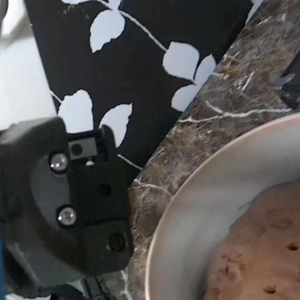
### Which of these is closer to the viewer: the spot at pixel 271,35 or the spot at pixel 264,105?
the spot at pixel 264,105

### Tell me the distance from the camera to the spot at pixel 264,147.
approximately 28.8 centimeters

### The spot at pixel 278,295 — depth?
approximately 25.2 centimeters

### Estimate the camera's range to the spot at pixel 290,125.
approximately 27.9 centimeters

### For the spot at pixel 176,186 and the spot at pixel 280,259, which is farther from the camera?
the spot at pixel 176,186

### What's the spatial distance between the spot at pixel 278,295 and the spot at pixel 264,147?
approximately 10.7 centimeters

### What is the Euclidean distance between the spot at pixel 271,35 and the spot at pixel 176,186?
approximately 31.6 centimeters

